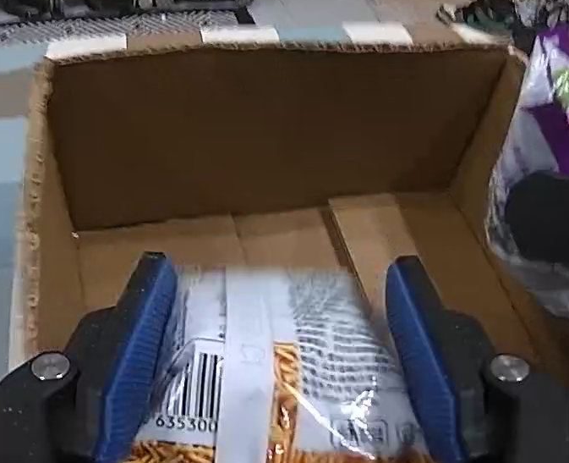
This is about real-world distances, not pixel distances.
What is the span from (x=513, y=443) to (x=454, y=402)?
0.050ft

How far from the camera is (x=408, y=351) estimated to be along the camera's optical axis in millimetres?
104

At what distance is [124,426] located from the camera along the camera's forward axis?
82 mm

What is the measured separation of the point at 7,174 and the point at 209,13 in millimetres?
1679

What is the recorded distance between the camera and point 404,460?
0.104m

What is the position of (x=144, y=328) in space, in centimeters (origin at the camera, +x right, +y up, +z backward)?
(-2.7, -2.0, -9.9)

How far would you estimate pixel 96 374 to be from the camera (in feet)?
0.271

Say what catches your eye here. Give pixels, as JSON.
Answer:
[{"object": "clear noodle-stick bag", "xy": [268, 388]}, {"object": "open cardboard box", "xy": [259, 127]}]

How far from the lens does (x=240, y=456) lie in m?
0.103

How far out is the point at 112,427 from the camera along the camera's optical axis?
0.076 m

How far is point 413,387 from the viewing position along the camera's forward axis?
99 mm

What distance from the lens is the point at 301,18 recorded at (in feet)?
6.219

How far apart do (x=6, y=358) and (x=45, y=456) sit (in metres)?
0.207

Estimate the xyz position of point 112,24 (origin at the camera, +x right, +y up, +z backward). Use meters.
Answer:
(-0.627, 0.727, -1.685)
